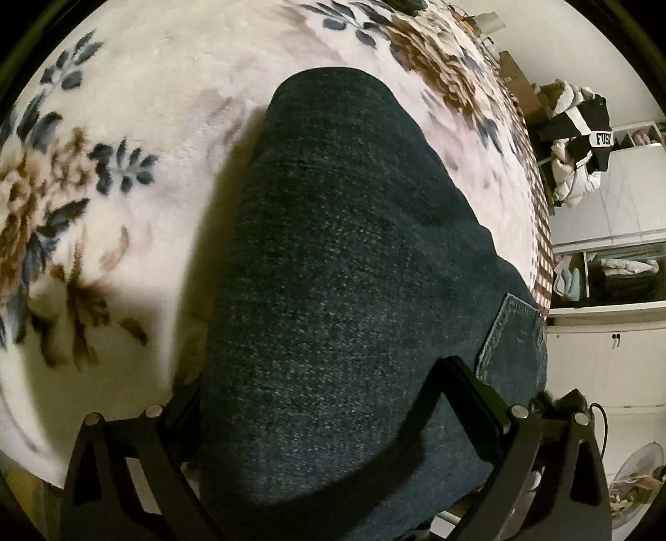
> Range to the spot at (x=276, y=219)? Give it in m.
0.07m
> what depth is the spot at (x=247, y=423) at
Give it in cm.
6cm
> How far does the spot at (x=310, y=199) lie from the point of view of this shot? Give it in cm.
7cm
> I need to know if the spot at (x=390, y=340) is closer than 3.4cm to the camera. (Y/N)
N
